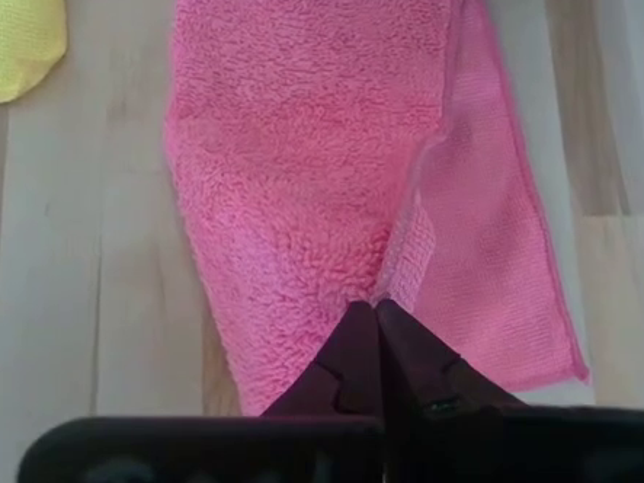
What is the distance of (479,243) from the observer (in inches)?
8.24

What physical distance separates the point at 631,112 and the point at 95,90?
0.263m

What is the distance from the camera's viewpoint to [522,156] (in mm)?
228

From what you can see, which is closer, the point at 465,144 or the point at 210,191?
the point at 210,191

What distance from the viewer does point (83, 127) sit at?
0.702 ft

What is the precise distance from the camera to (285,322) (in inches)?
6.68

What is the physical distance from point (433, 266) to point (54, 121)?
0.182m

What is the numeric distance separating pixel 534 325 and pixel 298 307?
0.110 metres

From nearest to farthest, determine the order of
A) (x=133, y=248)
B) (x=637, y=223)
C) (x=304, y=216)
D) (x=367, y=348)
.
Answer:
(x=367, y=348) < (x=304, y=216) < (x=133, y=248) < (x=637, y=223)

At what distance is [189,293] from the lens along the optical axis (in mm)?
206

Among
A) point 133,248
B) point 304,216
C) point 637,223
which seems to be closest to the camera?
point 304,216

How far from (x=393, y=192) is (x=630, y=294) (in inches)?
5.05

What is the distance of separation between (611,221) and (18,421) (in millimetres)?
280

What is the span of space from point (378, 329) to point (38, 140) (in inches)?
7.68

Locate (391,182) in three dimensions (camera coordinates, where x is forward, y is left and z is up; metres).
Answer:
(0.197, -0.029, 0.024)

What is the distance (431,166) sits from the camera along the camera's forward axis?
0.208 metres

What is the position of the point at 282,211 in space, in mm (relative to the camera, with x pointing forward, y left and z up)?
(185, 15, 12)

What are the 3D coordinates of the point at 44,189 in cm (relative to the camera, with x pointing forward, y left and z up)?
(20.8, 12.3, 2.3)

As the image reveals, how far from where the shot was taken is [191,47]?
21.1cm

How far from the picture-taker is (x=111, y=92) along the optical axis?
218 millimetres

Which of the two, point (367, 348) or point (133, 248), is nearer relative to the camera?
point (367, 348)

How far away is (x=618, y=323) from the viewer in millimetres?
220

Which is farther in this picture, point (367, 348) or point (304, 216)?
point (304, 216)
